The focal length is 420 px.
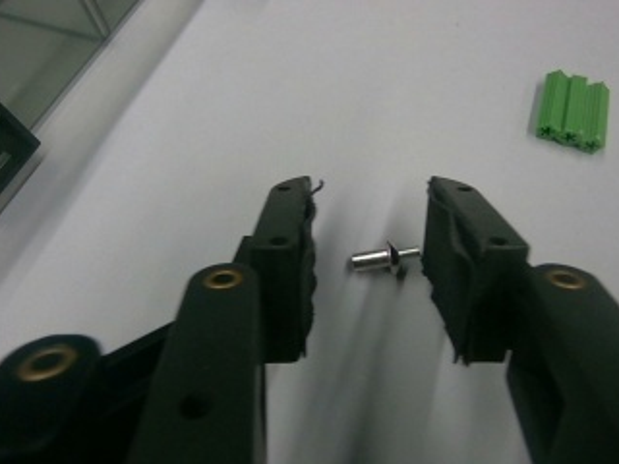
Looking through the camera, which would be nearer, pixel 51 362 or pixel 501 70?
pixel 51 362

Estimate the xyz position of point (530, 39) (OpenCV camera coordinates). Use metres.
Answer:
(0.078, -0.068, 0.142)

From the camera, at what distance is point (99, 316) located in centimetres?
10.7

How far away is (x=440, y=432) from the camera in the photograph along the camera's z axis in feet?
0.296

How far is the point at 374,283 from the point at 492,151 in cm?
5.6

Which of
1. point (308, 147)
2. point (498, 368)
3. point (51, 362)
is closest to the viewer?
point (51, 362)

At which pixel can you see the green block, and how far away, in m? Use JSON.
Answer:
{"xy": [569, 109], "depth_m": 0.120}

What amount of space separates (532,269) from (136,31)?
150 millimetres

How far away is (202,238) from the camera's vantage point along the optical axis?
0.115 meters

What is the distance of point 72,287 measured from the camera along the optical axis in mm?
111

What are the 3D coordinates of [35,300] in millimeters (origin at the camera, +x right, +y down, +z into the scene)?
(-68, 17, 109)

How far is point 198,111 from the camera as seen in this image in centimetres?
13.4

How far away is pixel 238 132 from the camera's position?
130 mm

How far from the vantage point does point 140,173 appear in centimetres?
12.5

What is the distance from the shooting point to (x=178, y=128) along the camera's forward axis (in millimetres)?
131

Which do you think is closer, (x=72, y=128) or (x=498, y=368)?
(x=498, y=368)

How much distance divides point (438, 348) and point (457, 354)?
0.065ft

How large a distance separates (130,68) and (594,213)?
151mm
